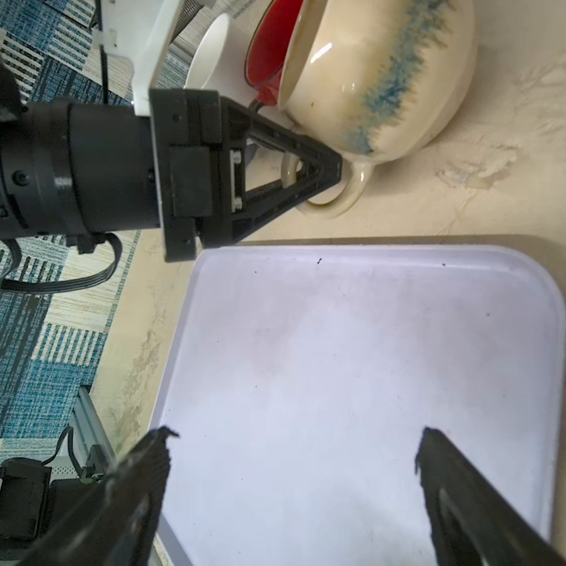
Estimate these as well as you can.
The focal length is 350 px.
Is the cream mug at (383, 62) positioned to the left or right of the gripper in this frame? Right, I think.
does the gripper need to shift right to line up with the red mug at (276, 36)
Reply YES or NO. NO
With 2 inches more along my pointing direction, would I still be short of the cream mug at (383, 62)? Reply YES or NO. YES
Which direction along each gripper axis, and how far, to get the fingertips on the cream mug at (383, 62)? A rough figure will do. You'd move 2 inches right, 4 inches up and 4 inches forward.
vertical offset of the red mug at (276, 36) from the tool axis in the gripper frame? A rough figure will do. The gripper's vertical error to the red mug at (276, 36), expressed in its own frame, is 4 inches up.
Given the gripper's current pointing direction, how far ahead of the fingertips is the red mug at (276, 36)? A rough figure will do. Still 11 inches.
